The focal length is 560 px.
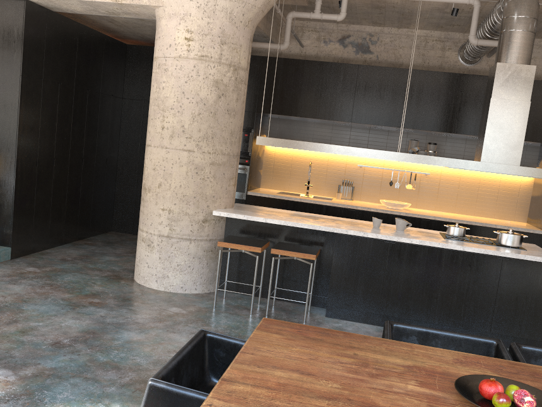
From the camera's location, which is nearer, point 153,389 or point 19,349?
point 153,389

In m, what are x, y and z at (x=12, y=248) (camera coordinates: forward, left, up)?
(6.64, 3.09, -0.54)

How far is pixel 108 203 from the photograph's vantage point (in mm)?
8965

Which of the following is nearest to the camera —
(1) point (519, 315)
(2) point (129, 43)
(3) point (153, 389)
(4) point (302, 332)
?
(3) point (153, 389)

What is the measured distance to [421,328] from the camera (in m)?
3.38

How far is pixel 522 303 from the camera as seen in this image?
18.0 ft

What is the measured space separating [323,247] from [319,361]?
356 centimetres

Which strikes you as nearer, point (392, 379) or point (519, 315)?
point (392, 379)

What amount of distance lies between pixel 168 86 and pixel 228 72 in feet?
2.12

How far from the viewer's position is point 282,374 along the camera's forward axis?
2.39 metres

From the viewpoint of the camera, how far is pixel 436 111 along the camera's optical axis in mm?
8102

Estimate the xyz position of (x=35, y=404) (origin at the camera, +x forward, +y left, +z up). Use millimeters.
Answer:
(3367, 1432, -1221)

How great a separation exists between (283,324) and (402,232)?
10.7 ft

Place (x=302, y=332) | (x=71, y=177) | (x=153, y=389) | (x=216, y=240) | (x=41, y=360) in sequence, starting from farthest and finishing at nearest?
(x=71, y=177), (x=216, y=240), (x=41, y=360), (x=302, y=332), (x=153, y=389)

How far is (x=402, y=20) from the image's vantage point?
855 centimetres

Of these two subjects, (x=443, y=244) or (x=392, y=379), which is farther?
(x=443, y=244)

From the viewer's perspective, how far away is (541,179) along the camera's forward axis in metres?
8.53

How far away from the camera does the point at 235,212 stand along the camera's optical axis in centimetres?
601

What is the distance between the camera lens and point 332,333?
3.01 meters

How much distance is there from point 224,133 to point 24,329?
280 centimetres

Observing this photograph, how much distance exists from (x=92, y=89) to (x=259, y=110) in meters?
2.45

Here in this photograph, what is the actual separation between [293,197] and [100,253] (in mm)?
2966

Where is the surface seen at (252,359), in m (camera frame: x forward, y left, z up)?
(2.51, 0.09, -0.71)
